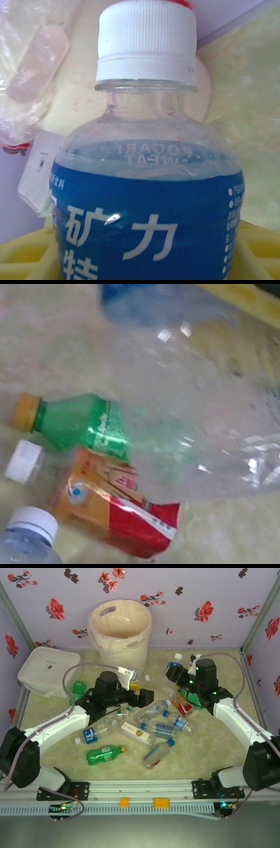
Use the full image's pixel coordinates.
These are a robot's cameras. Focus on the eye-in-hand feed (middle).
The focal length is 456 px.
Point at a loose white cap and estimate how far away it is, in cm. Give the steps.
Pixel: (22, 461)
Endpoints: (15, 481), (33, 444)
Apparent size = sqrt((33 - 15)**2 + (481 - 444)**2) = 41 px
Real size ~ 3.0 cm
Depth = focal length * real size / apparent size = 456 * 3.0 / 41 = 33.4 cm
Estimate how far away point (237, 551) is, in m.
0.43
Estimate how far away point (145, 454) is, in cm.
15.6
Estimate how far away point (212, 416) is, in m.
0.15
